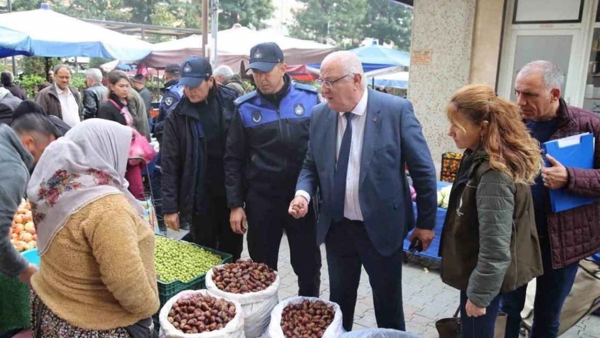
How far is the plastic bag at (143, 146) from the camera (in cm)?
421.1
